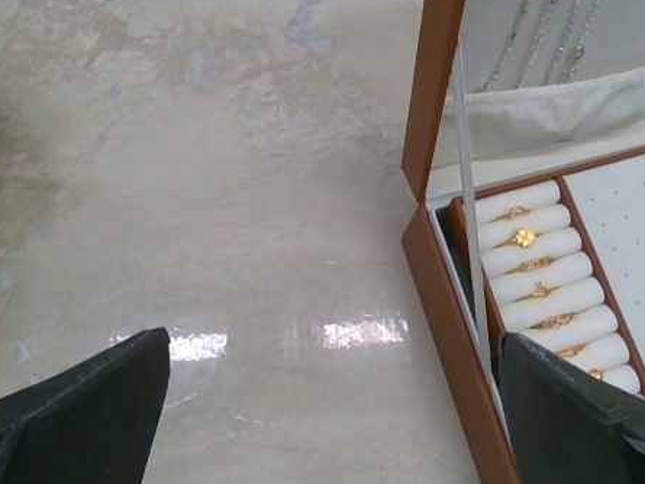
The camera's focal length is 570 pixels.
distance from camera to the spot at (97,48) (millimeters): 393
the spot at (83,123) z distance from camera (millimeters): 376
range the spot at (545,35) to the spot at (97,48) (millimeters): 293
